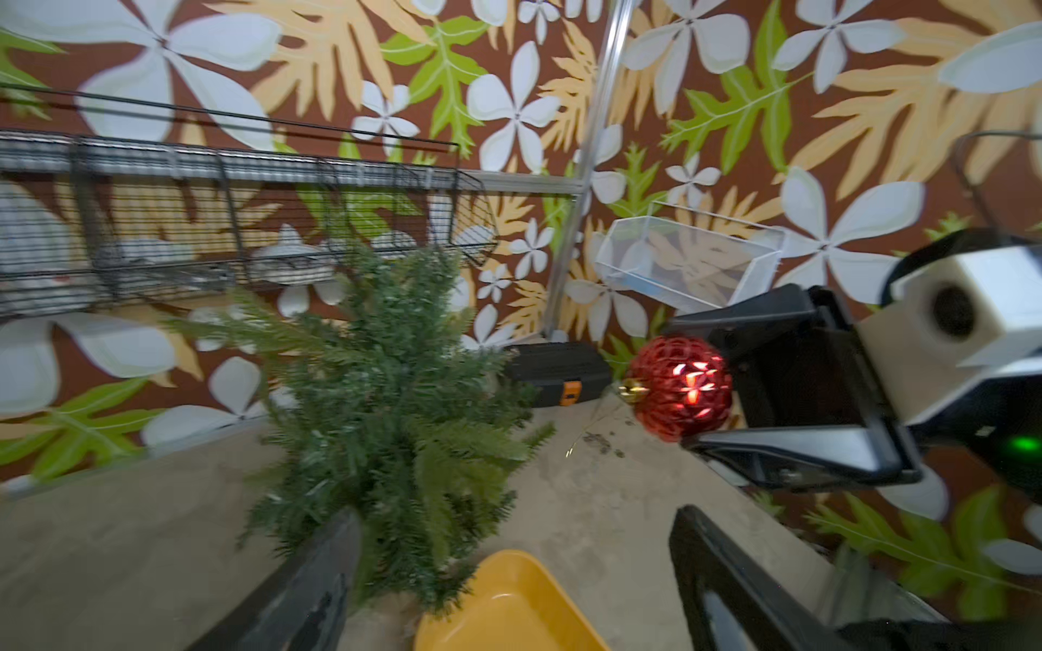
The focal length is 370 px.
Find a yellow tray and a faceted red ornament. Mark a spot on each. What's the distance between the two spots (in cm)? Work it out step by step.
Yellow tray: at (519, 613), depth ≈ 44.1 cm
Faceted red ornament: at (678, 367), depth ≈ 18.2 cm
Gap in the image plane ≈ 31.9 cm
Depth gap = 44.1 - 18.2 = 25.9 cm
Distance = sqrt(gap in the image plane^2 + depth gap^2) = sqrt(31.9^2 + 25.9^2) = 41.1 cm
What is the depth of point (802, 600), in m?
0.53
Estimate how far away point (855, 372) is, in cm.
18.2
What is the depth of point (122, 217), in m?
0.43
